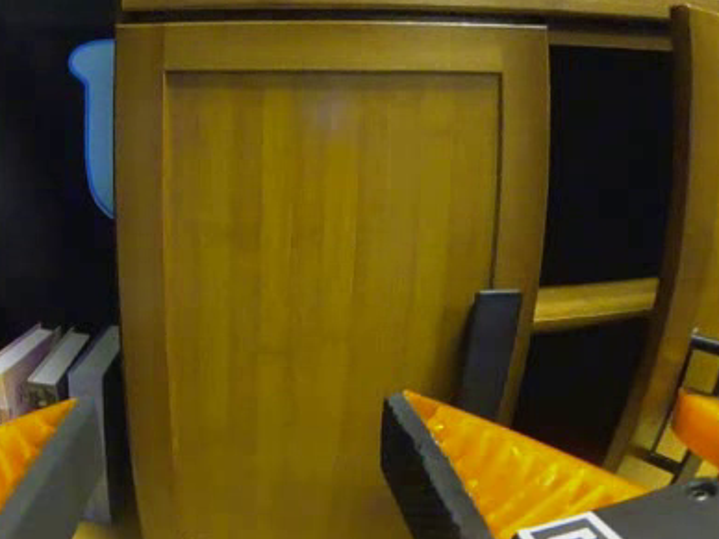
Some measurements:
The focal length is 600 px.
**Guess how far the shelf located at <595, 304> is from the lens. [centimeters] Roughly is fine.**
45

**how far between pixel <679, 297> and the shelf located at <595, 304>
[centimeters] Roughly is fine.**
10

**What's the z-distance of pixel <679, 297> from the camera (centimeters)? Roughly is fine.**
36

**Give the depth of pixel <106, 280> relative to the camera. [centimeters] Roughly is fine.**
82

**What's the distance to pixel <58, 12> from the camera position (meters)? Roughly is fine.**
0.67

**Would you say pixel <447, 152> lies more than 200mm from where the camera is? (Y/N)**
Y

